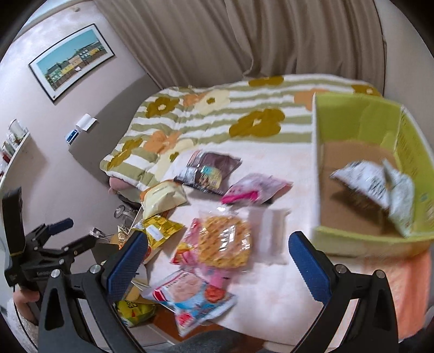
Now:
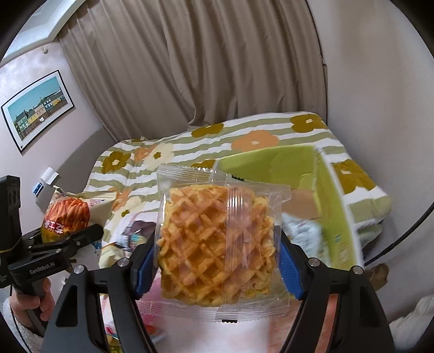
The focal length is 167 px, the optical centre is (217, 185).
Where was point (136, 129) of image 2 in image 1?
[184, 78]
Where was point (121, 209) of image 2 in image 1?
[169, 152]
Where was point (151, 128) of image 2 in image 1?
[201, 76]
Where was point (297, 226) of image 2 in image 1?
[398, 175]
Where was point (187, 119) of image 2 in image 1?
[241, 70]
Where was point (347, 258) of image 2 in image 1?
[433, 216]
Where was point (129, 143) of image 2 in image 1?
[177, 89]
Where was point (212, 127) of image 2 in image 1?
[271, 79]
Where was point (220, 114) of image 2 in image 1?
[277, 69]
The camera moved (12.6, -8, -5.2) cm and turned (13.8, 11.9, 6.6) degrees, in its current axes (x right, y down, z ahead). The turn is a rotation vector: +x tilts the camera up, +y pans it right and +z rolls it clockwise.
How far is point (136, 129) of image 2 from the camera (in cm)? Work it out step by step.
In image 1: (184, 78)
Lens distortion: too large to triangulate
Estimated depth ≈ 165.1 cm
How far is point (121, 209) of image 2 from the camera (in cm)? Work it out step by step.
In image 1: (169, 152)
Lens distortion: too large to triangulate
Estimated depth ≈ 89.9 cm
